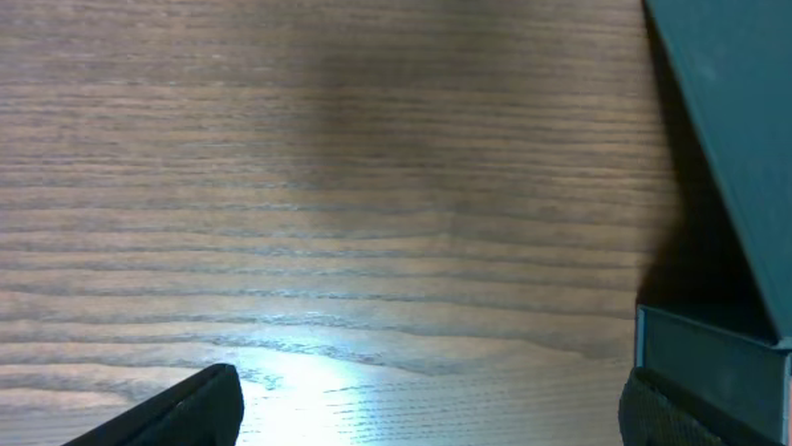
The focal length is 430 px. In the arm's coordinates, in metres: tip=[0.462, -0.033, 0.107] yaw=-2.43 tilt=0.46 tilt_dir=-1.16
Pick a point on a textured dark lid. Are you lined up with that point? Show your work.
Textured dark lid: pixel (756, 47)
Spot straight below the gripper: (390, 301)
Gap right in the picture ~ 0.175 m
Gap up in the picture ~ 0.126 m
Picture right, in the arm's axes = (cos(yaw), sin(yaw)) = (cos(-2.43), sin(-2.43)) = (-0.757, -0.653)
Picture up, in the arm's axes = (-sin(yaw), cos(yaw)) = (0.653, -0.757)
Move = gap right * picture right + gap up * picture up = 0.175 * (-0.757, -0.653) + 0.126 * (0.653, -0.757) = (-0.050, -0.210) m
Goal = tip + move = (0.462, -0.033) + (-0.050, -0.210) = (0.412, -0.243) m
Distance to move = sqrt((-0.050)**2 + (-0.210)**2) = 0.216 m
Lined up (within 0.02 m)? 0.216 >= 0.02, so no
